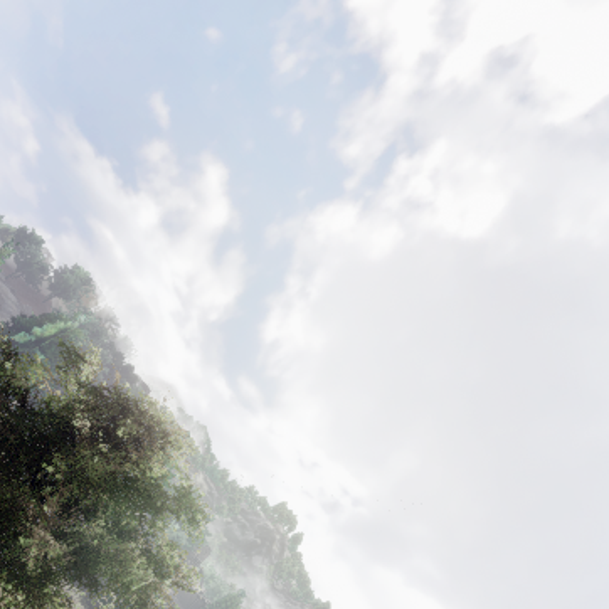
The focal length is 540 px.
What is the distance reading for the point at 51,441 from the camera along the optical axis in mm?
11199

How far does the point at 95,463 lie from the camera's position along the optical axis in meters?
10.8

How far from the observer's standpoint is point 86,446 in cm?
1046

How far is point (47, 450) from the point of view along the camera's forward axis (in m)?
11.8

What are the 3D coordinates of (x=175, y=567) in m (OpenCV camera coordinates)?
(-3.22, 6.49, 12.24)

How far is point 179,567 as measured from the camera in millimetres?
12269

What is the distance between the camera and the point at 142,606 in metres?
9.79

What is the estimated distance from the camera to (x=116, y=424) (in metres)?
11.7

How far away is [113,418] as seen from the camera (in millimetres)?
11757

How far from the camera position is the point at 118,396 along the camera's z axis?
11.5 metres
